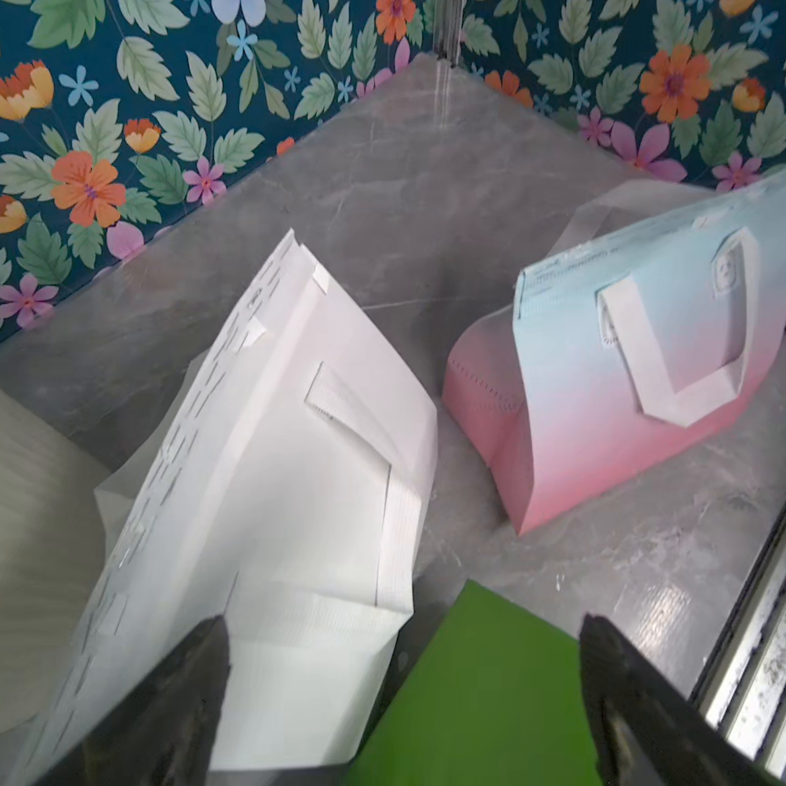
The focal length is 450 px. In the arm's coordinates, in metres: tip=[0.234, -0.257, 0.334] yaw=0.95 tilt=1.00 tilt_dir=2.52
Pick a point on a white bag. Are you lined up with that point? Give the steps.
White bag: pixel (270, 531)
Where the gripper would land if it went straight down: (409, 662)
Gap right in the picture ≈ -0.074 m
Gap up in the picture ≈ 0.054 m
Picture right, in the arm's axes = (cos(yaw), sin(yaw)) = (cos(0.95), sin(0.95)) = (0.582, 0.813)
Picture up, in the arm's axes = (-sin(yaw), cos(yaw)) = (-0.813, 0.582)
Move = gap right × picture right + gap up × picture up = -0.074 × (0.582, 0.813) + 0.054 × (-0.813, 0.582) = (-0.087, -0.029) m
New position = tip + move = (0.234, -0.257) + (-0.087, -0.029) = (0.147, -0.286) m
Length of the move = √((-0.087)² + (-0.029)²) = 0.092 m
Lined up (within 0.02 m)? 0.092 ≥ 0.02, so no
